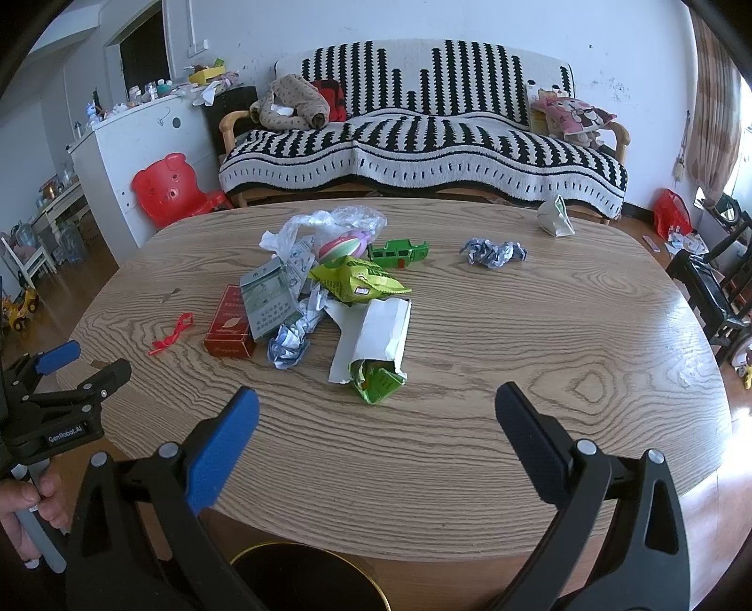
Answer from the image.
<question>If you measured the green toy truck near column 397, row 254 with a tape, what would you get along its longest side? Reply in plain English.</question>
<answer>Estimated 7.8 cm.</answer>
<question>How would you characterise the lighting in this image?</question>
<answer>The scene is lit brightly enough for the objects on the table to be seen clearly.</answer>
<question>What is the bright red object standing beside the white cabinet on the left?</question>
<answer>It is a red plastic chair.</answer>
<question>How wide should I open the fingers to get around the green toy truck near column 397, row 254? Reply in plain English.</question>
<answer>About 3.7 cm.</answer>
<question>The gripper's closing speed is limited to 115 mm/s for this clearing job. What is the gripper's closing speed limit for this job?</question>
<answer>115 mm/s</answer>
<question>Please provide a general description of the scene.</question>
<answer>A wooden table with rounded edges stands in a domestic room, with crumpled wrappers, plastic packaging and a few small items gathered mostly on its left side. Behind it is a sofa draped in a black-and-white patterned cover, with a red chair and a cluttered white cabinet to the left. Dark gripper parts are visible along the lower part of the view.</answer>
